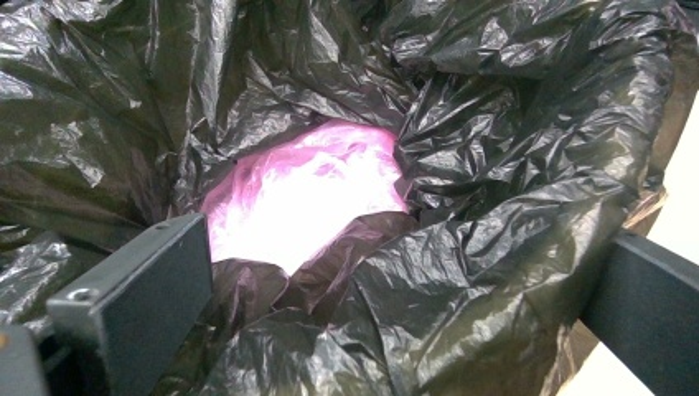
how about the point at 660,271, is it farther than 30 mm from the camera
1) Yes 2) No
Answer:
1
how about the point at 648,309, is it farther than 40 mm from the camera
1) No 2) Yes
Answer:
2
how about the point at 637,329, is it farther than 130 mm from the camera
1) No 2) Yes
Answer:
1
how far the point at 660,271 from the point at 648,309
Roughly is fine.
Answer:
8 mm
